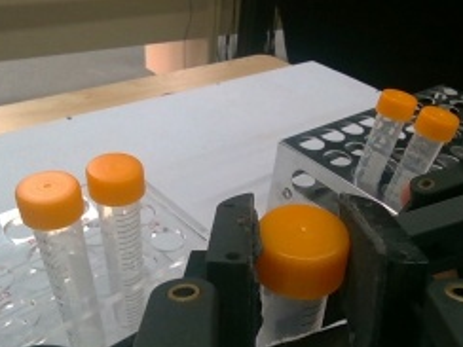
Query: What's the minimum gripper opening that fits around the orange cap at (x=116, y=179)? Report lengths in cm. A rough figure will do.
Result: 2cm
